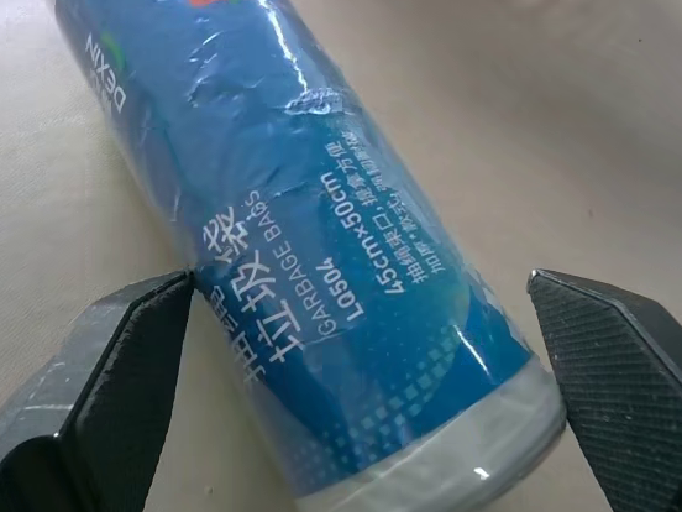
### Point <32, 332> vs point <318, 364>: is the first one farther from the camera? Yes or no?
yes

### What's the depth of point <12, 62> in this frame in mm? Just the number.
142

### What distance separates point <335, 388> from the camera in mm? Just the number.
75

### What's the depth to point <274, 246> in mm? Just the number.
81

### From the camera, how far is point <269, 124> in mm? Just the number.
89

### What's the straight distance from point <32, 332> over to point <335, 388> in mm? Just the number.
76

